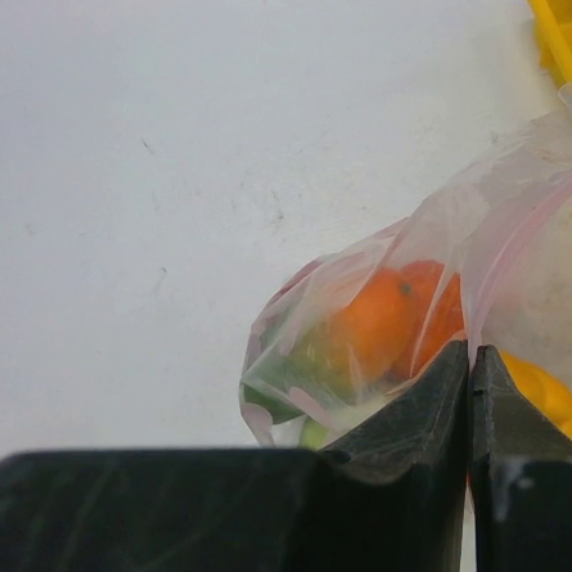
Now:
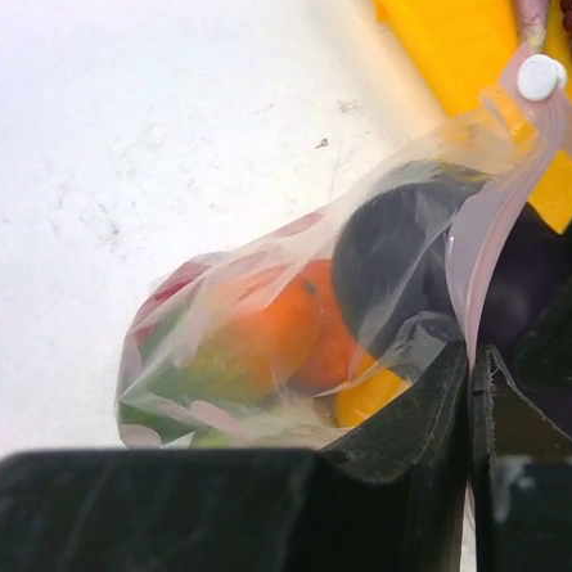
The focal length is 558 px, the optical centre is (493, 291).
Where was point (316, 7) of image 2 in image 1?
[486, 45]
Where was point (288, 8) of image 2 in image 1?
[461, 43]
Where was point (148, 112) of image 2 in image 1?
[326, 118]
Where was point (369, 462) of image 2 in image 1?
on the gripper
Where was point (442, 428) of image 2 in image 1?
on the gripper
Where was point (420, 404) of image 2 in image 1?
on the gripper
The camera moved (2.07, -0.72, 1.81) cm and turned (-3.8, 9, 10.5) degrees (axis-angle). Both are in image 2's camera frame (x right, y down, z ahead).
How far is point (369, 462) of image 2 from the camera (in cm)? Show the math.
Same point in image 1: it moves with the camera, so can't triangulate
Depth ≈ 7.2 cm
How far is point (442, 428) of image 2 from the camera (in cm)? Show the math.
Same point in image 1: it moves with the camera, so can't triangulate
Depth ≈ 8.9 cm
